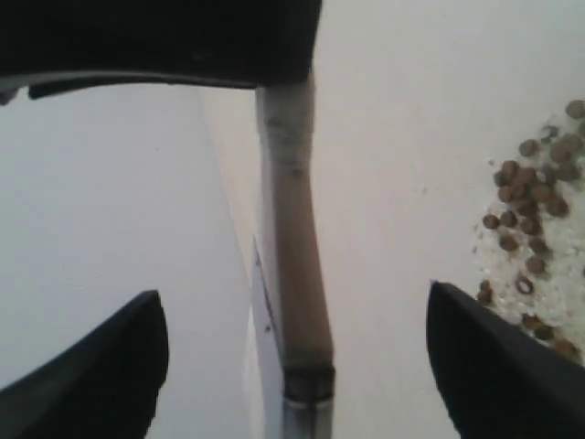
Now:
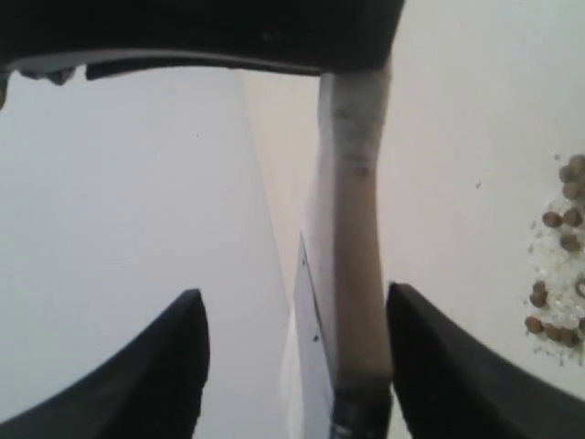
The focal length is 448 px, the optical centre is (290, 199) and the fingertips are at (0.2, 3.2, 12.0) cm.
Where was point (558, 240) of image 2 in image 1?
[498, 240]
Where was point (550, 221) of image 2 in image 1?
[490, 223]
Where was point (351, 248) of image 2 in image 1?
[290, 240]
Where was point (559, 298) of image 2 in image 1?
[503, 296]
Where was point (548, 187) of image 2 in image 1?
[486, 192]
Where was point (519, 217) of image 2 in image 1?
[461, 219]
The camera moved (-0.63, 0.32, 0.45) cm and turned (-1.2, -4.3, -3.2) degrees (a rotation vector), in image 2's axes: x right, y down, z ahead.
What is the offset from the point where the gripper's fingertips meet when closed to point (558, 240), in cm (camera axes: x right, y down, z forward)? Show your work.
In image 1: (498, 240)
Lens distortion: small, but the shift is too small to rely on once the turn is undone
Depth: about 20.3 cm
Right of the camera: about 12.0 cm
Down from the camera: about 1.8 cm
Offset = (right, down, depth) - fingertips = (12.0, 1.8, 20.3) - (0.2, 3.2, 12.0) = (11.8, -1.4, 8.3) cm
Would closing now pinch that exact spot? no
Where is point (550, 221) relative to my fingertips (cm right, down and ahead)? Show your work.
In image 1: (490, 223)
Lens distortion: small, but the shift is too small to rely on once the turn is undone
Depth: about 20.5 cm
Right of the camera: about 11.7 cm
Down from the camera: about 1.0 cm
Offset = (right, down, depth) - fingertips = (11.7, 1.0, 20.5) - (0.2, 3.2, 12.0) = (11.5, -2.2, 8.5) cm
Would closing now pinch that exact spot? no
